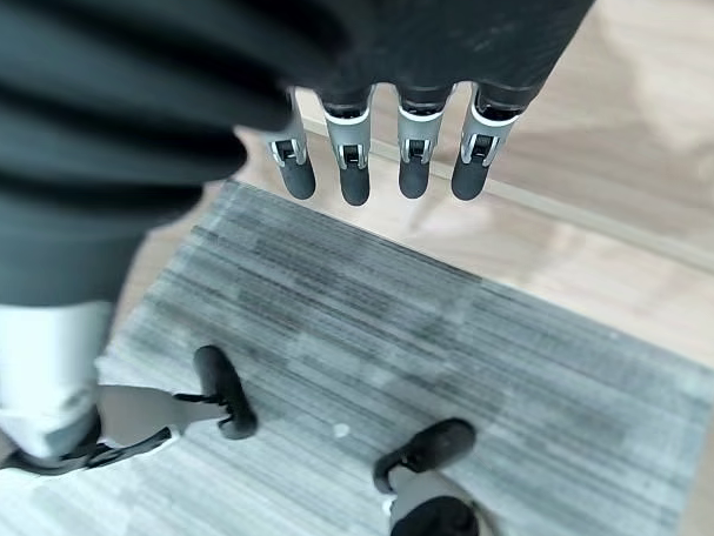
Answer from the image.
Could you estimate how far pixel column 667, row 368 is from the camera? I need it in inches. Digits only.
22.8
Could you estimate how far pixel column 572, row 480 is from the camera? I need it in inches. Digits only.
23.1
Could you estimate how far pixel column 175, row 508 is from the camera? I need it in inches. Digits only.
28.1
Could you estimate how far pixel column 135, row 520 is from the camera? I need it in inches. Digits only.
28.8
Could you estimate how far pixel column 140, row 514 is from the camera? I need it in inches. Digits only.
28.7
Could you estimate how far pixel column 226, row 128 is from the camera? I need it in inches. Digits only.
4.1
